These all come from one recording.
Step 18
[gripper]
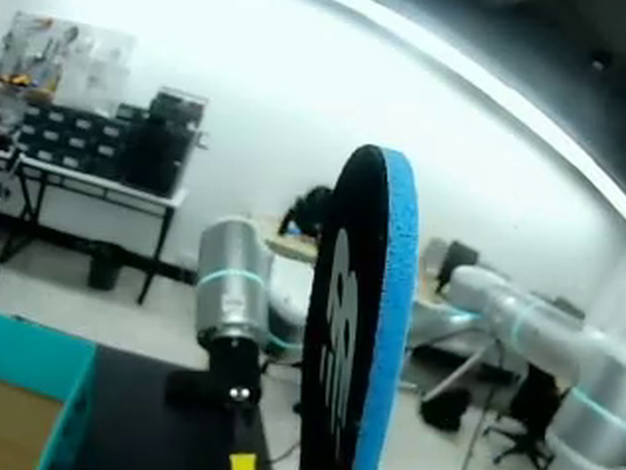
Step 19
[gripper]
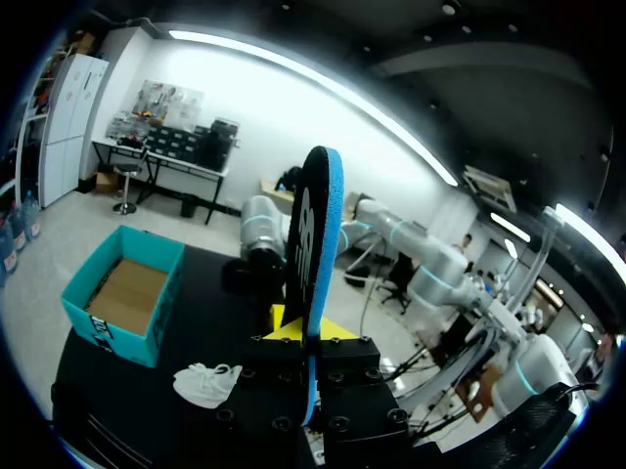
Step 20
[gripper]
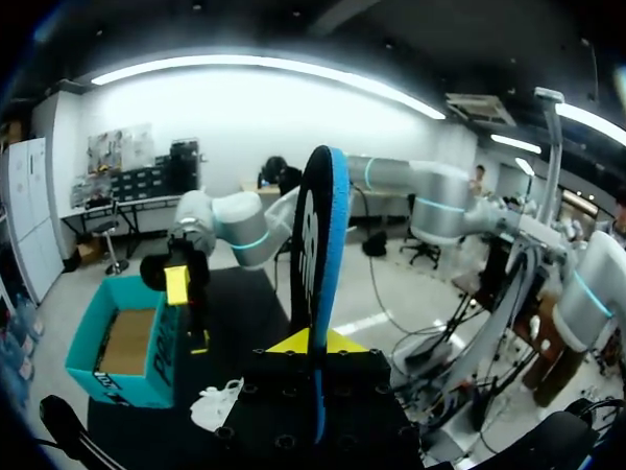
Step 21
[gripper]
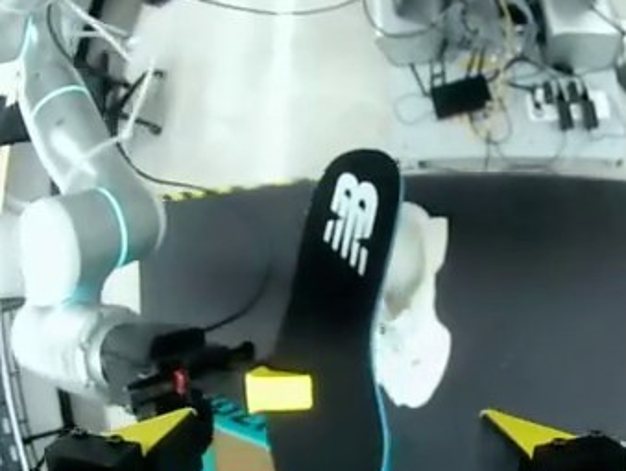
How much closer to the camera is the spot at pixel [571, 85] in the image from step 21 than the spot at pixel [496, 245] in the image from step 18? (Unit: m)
2.78
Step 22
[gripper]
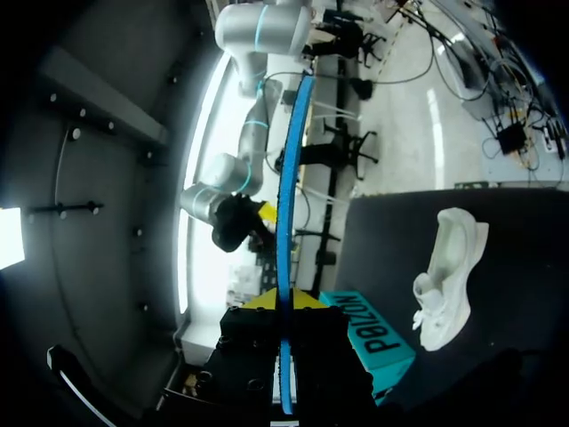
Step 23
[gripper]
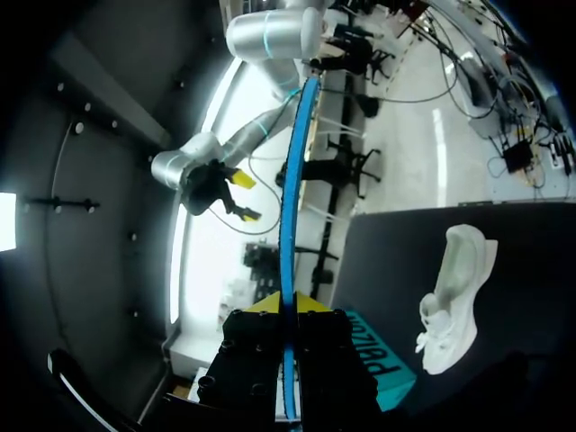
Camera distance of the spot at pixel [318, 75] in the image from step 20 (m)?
2.81
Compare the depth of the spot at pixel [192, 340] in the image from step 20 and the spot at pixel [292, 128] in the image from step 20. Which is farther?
spot at pixel [292, 128] in the image from step 20
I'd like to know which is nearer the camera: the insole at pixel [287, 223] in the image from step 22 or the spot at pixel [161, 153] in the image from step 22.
insole at pixel [287, 223] in the image from step 22
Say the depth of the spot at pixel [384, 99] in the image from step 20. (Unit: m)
3.35
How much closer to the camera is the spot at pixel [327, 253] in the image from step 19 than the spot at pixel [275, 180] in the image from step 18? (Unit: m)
3.11
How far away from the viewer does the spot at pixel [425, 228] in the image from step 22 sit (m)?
0.39
